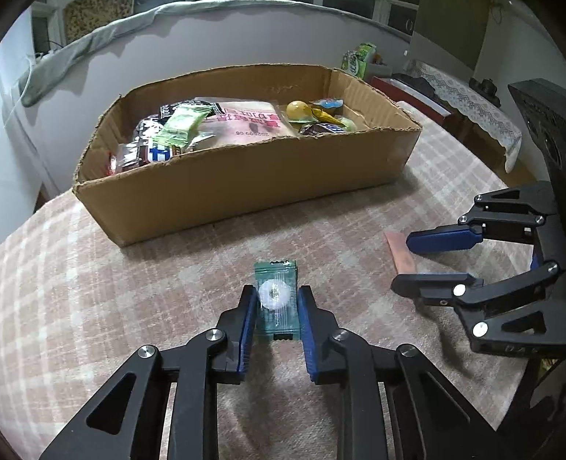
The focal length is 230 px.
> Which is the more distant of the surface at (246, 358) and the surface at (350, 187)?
The surface at (350, 187)
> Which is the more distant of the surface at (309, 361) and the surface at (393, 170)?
The surface at (393, 170)
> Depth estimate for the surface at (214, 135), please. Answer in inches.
5.5 inches
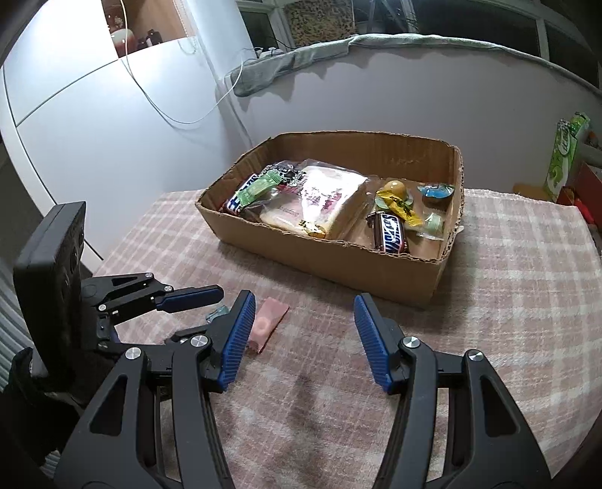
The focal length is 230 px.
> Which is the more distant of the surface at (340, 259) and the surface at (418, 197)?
The surface at (418, 197)
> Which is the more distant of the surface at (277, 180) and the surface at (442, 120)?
The surface at (442, 120)
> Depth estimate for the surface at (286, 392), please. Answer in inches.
5.5 inches
